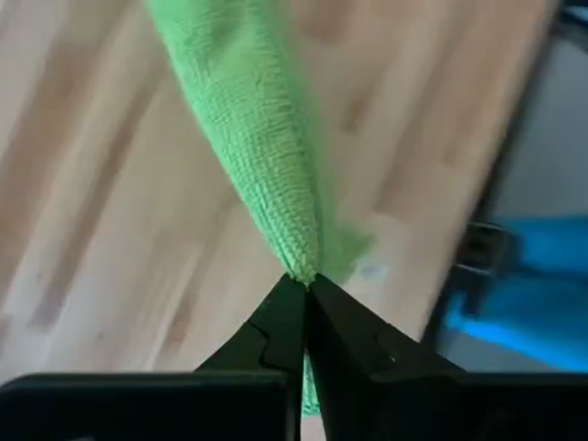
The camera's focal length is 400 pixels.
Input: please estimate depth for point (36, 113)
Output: 30.8 cm
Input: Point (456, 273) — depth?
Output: 38.9 cm
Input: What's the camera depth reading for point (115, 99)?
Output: 32.2 cm
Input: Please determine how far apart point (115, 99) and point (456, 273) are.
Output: 34.7 cm
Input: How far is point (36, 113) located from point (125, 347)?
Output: 20.7 cm
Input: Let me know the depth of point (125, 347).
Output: 33.0 cm
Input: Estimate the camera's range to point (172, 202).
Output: 33.5 cm
